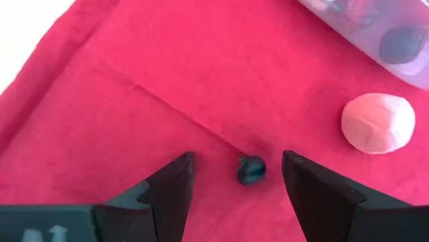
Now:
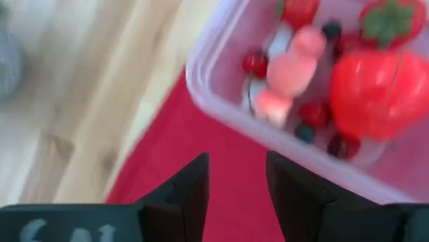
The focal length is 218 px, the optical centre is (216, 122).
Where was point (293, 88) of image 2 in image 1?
out of view
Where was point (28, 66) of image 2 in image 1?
out of view
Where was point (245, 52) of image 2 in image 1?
out of view
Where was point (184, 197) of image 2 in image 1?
on the gripper
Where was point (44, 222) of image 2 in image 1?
on the gripper
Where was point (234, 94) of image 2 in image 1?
out of view
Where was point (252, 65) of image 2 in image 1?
out of view
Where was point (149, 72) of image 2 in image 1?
out of view
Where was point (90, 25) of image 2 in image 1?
out of view
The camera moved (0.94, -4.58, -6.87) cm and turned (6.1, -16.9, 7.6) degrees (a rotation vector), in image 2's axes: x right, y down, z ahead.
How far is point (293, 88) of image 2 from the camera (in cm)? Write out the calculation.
Same point in image 1: out of view, so can't triangulate
Depth ≈ 15.5 cm
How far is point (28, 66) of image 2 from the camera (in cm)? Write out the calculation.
Same point in image 1: out of view, so can't triangulate
Depth ≈ 22.2 cm
